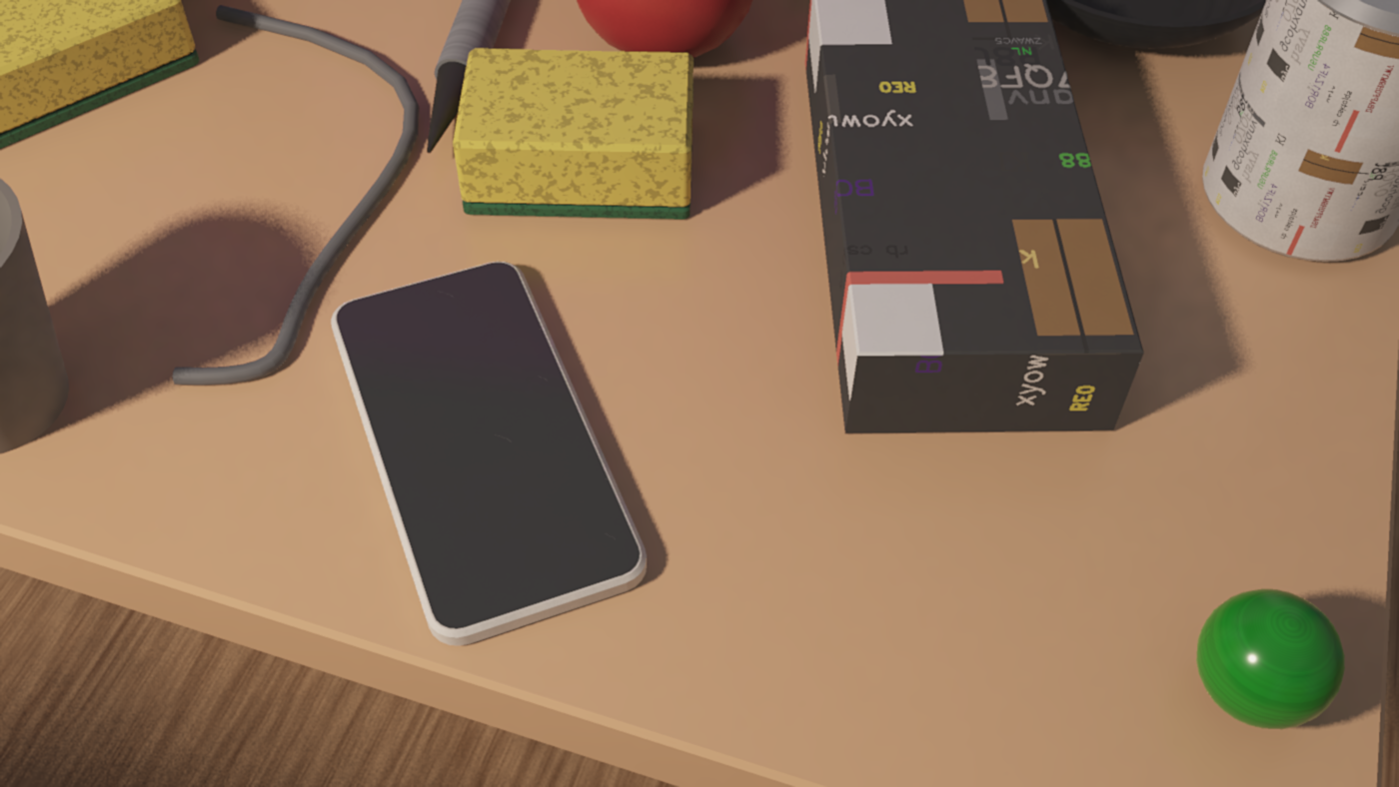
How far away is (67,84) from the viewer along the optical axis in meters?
0.577

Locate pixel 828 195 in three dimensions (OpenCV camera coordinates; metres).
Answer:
(0.047, -0.072, 0.535)

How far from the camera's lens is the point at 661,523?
473 millimetres

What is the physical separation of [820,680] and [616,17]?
0.279 meters

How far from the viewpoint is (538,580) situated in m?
0.450

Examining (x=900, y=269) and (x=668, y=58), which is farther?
(x=668, y=58)

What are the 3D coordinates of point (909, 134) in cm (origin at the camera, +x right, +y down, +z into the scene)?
(7.5, -9.3, 52.7)

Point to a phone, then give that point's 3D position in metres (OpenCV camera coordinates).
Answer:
(485, 453), at (-0.070, 0.020, 0.479)

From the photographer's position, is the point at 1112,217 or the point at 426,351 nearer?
the point at 426,351

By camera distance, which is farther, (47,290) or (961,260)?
(47,290)

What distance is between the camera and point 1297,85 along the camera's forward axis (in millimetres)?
499

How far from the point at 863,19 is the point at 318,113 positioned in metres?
0.220

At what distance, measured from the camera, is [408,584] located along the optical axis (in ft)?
1.503

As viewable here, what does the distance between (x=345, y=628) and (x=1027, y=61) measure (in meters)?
0.321

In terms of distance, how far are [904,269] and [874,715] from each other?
0.481ft

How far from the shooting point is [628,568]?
453 mm

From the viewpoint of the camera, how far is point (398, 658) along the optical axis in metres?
0.444

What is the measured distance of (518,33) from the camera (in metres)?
0.627
